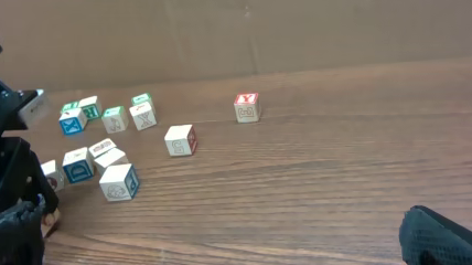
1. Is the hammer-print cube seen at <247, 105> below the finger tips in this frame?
No
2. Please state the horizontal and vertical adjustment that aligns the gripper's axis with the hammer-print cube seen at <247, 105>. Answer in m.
Right by 0.021 metres; down by 0.152 metres
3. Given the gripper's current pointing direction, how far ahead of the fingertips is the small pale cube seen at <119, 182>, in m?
0.244 metres
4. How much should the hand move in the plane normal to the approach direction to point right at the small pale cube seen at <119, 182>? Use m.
Left by 0.124 metres; down by 0.184 metres
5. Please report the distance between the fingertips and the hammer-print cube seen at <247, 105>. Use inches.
15.8 inches
